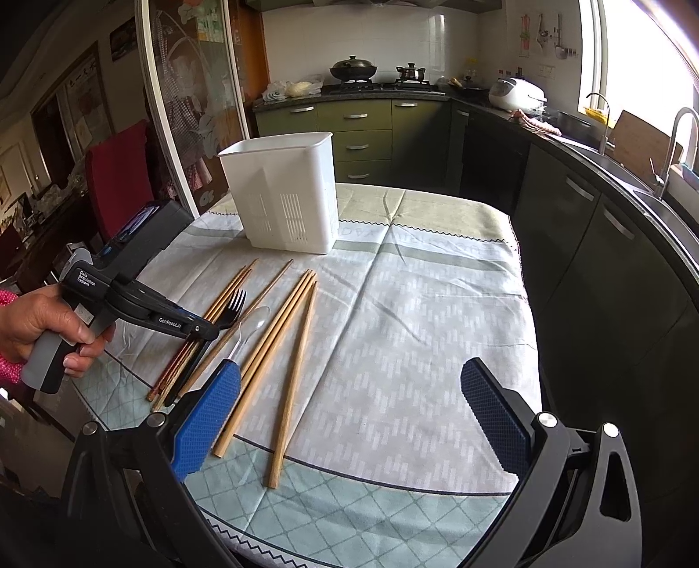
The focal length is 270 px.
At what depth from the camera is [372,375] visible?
241 millimetres

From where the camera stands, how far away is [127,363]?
25.3 cm

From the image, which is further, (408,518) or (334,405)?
(334,405)

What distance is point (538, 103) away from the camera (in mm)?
936

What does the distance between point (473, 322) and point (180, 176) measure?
96.4cm

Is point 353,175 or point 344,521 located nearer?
point 344,521

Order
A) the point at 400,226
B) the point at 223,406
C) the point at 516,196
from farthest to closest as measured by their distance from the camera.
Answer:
the point at 516,196 → the point at 400,226 → the point at 223,406

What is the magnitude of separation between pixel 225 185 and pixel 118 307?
4.018 feet

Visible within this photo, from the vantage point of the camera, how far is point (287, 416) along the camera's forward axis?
0.700 ft

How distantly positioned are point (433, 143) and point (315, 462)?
73.32 inches

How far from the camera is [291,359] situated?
0.852ft

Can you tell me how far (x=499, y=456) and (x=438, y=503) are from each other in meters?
0.142

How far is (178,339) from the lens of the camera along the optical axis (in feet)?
0.921

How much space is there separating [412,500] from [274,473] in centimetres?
11.3

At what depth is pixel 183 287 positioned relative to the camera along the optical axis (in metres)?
0.347

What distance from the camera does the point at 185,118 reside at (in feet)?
2.480

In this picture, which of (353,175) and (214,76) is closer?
(214,76)

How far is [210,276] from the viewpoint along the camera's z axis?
359 mm

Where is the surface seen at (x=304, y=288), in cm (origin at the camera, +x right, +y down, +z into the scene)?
(-5.4, 0.5, 32.4)

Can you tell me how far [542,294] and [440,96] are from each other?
131.6 cm

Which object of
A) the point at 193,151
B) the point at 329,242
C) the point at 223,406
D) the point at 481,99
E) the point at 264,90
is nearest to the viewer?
the point at 223,406

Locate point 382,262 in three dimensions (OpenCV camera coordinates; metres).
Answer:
(0.043, -0.028, 0.348)

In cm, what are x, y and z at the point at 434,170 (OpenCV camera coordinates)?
(60.1, -80.4, 173.3)
